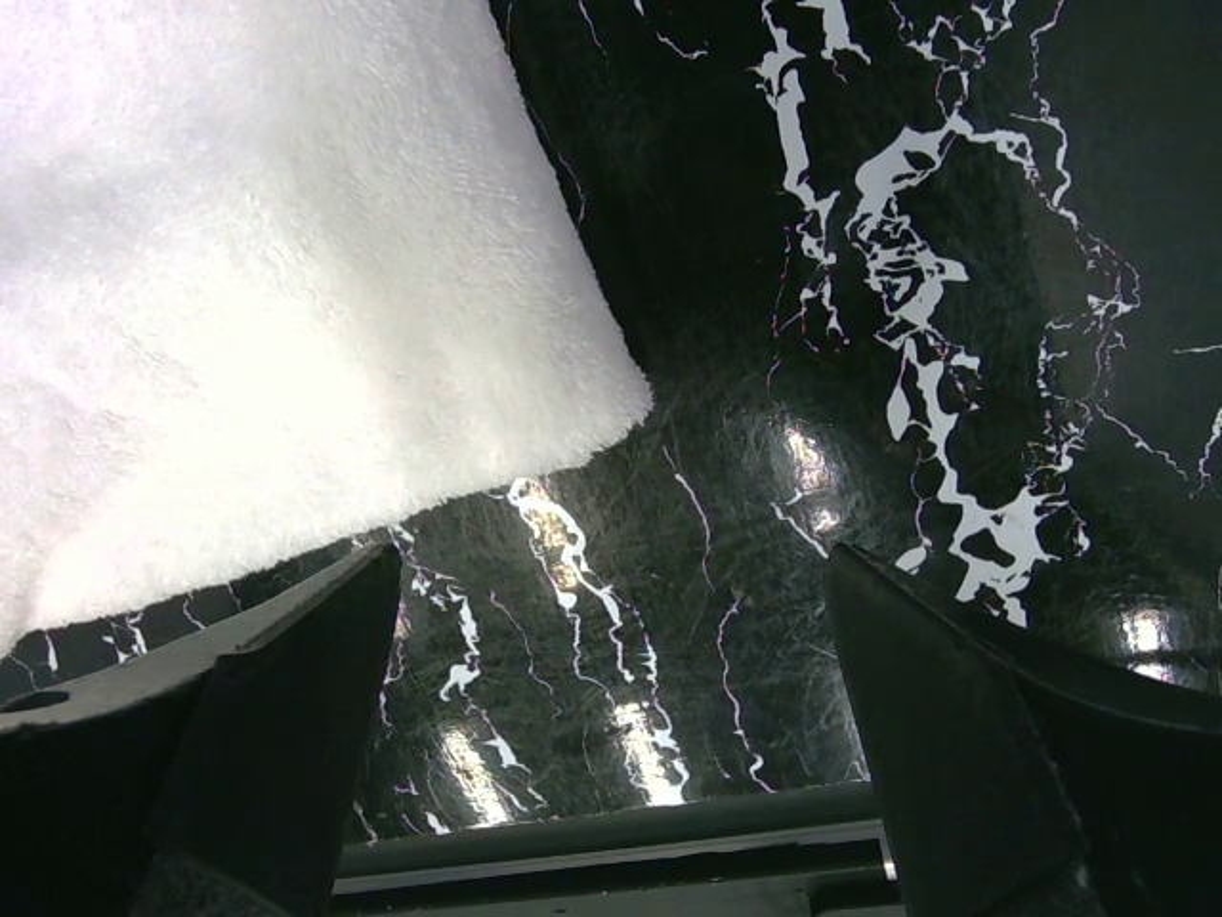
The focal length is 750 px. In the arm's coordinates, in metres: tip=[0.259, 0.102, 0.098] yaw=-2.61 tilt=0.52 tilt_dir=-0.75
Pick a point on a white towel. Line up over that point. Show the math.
White towel: at (218, 329)
Where the gripper would land: (659, 423)
Error right in the picture ≈ -0.125 m
Error up in the picture ≈ 0.032 m
Picture right, in the arm's axes = (cos(yaw), sin(yaw)) = (cos(-2.61), sin(-2.61)) = (-0.862, -0.507)
Picture up, in the arm's axes = (-sin(yaw), cos(yaw)) = (0.507, -0.862)
Move = error right * picture right + error up * picture up = -0.125 * (-0.862, -0.507) + 0.032 * (0.507, -0.862) = (0.124, 0.036) m
Target = tip + move = (0.259, 0.102) + (0.124, 0.036) = (0.383, 0.138) m
Distance to move = sqrt(0.124^2 + 0.036^2) = 0.129 m
Lined up to begin with (within 0.02 m)? 0.129 >= 0.02, so no
